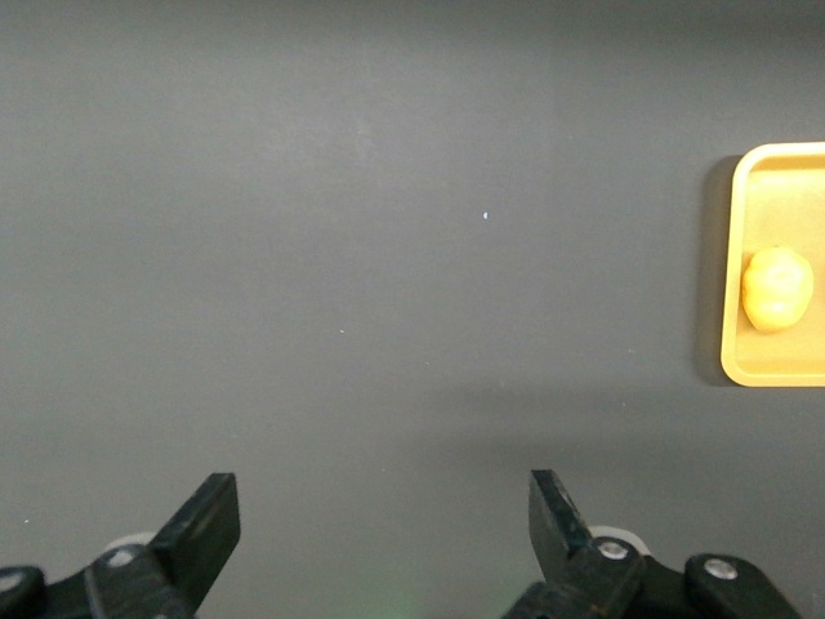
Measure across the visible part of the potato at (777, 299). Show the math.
Actual span ≈ 9.1 cm
Edge pixels: (777, 246), (777, 332)
Apparent span = 332 - 246 = 86 px
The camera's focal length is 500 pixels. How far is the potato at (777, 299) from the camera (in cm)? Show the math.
Depth = focal length * actual span / apparent span = 500 * 9.1 / 86 = 52.9 cm
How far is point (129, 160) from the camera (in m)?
0.59
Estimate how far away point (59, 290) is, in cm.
61.8
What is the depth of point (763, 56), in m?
0.53
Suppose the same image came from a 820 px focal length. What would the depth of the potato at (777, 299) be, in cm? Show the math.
Depth = focal length * actual span / apparent span = 820 * 9.1 / 86 = 86.8 cm
